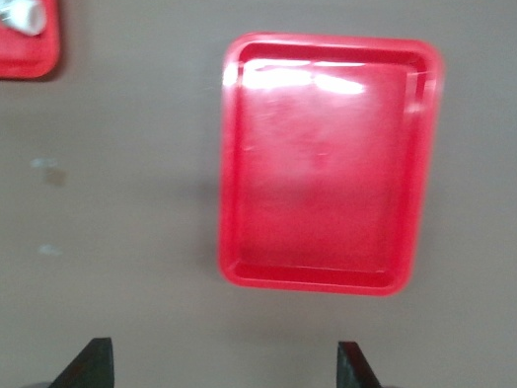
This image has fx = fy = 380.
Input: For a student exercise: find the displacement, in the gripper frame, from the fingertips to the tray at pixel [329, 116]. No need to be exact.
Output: Right 11 centimetres, up 14 centimetres and forward 36 centimetres.
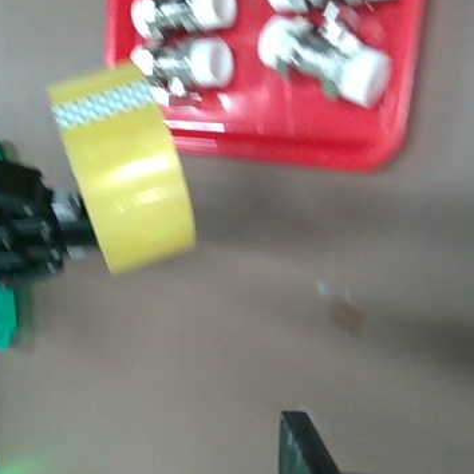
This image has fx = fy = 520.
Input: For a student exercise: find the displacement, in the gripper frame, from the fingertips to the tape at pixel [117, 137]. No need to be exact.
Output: Left 1 centimetre, up 9 centimetres and forward 9 centimetres.
